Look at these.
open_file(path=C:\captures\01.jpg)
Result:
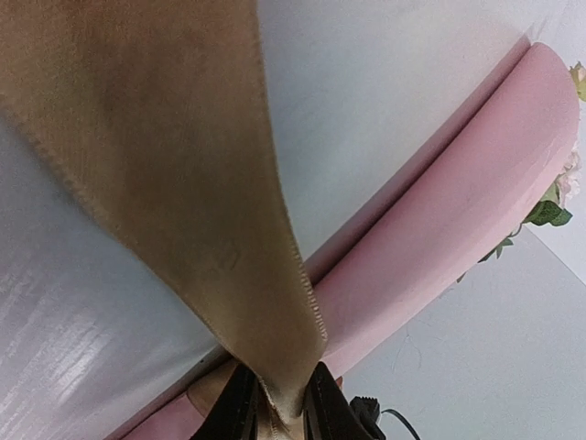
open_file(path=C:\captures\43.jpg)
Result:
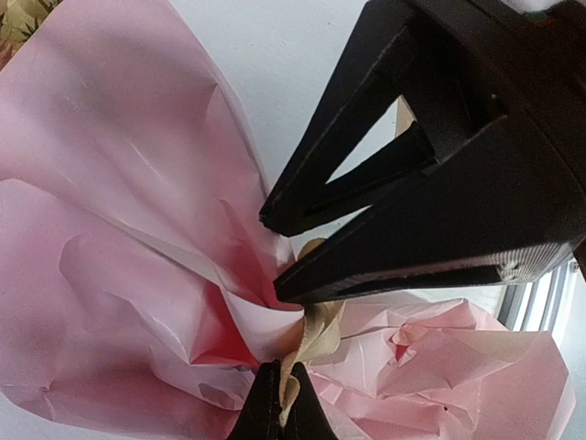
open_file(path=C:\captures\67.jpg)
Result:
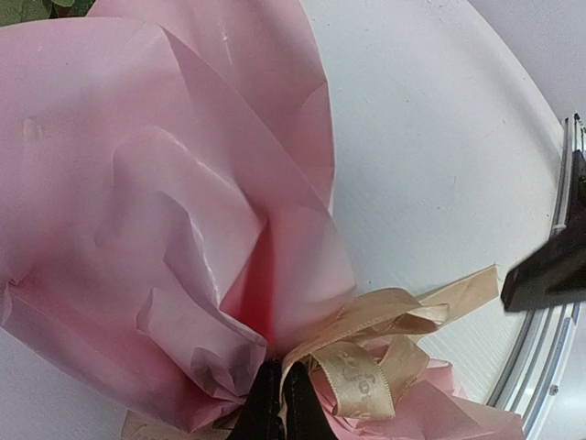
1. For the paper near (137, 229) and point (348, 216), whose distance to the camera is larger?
point (348, 216)
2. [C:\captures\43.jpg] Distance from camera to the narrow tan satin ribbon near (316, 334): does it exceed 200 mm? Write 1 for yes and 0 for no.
0
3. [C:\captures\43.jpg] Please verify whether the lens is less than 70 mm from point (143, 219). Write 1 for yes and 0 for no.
0
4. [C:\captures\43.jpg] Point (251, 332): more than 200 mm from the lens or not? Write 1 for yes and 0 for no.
0
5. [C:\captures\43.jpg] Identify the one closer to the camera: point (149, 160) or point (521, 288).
point (149, 160)
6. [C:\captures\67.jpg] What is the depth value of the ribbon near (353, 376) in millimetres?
85 mm
